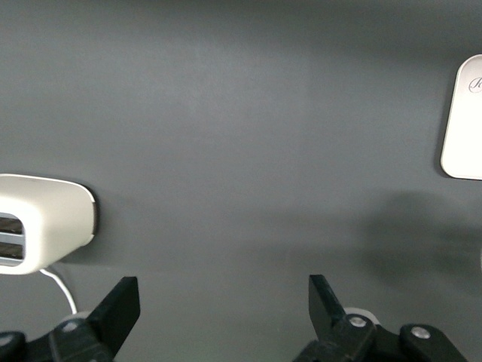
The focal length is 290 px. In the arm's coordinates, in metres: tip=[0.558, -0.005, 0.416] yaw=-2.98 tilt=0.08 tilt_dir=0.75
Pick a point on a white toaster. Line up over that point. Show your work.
White toaster: pixel (41, 222)
Spot straight below the gripper: (252, 187)
Offset right in the image ≈ -0.322 m
Offset up in the image ≈ -0.031 m
Image right, in the arm's axes = (cos(yaw), sin(yaw)) = (cos(-2.98), sin(-2.98)) = (-0.987, -0.161)
Image up, in the arm's axes = (-sin(yaw), cos(yaw)) = (0.161, -0.987)
Move = offset right · image right + offset up · image up = -0.322 · (-0.987, -0.161) + (-0.031) · (0.161, -0.987) = (0.313, 0.082) m
New position = tip + move = (0.558, -0.005) + (0.313, 0.082) = (0.871, 0.077) m
Distance to move = √(0.313² + 0.082²) = 0.324 m
Lined up before the move (within 0.02 m)? 0.324 ≥ 0.02, so no
